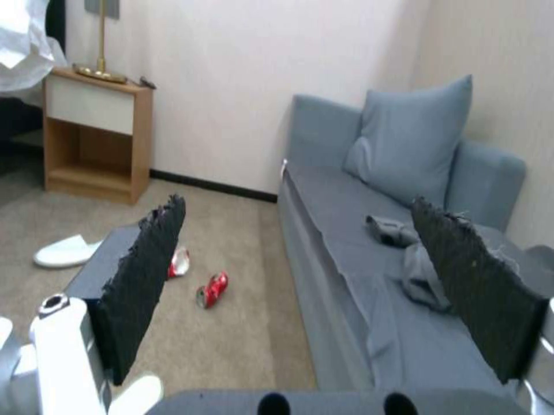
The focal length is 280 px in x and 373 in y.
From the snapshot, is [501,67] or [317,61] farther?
[317,61]

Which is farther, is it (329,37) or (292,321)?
(329,37)

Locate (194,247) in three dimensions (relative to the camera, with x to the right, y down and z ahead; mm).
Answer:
(-370, 129, 1228)

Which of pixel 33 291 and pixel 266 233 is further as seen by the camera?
pixel 266 233

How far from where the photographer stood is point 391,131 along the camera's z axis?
4.598 feet

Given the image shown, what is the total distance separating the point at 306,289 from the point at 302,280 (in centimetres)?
6.4

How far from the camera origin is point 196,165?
175.7 cm

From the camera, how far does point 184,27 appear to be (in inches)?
61.44

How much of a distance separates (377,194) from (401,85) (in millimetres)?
785

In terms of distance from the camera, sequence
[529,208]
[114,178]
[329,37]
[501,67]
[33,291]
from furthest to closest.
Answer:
[329,37]
[114,178]
[501,67]
[529,208]
[33,291]

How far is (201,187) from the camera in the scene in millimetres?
1793

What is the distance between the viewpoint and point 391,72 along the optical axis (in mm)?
1773

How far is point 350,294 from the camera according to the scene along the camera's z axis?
0.604 m

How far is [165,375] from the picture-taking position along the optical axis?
71.3 centimetres

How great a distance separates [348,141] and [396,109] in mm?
323

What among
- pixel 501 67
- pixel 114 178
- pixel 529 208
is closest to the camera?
pixel 529 208

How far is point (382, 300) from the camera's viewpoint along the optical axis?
1.853 ft

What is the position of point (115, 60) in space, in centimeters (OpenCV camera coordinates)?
(-91.2, -62.2, 155.5)

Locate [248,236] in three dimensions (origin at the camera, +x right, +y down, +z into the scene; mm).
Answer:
(-153, 108, 1433)

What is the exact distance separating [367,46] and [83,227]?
1.673 m

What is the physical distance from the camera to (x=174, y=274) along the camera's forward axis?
1.023m

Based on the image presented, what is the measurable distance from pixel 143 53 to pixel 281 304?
130.8 cm

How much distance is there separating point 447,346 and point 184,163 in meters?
1.573
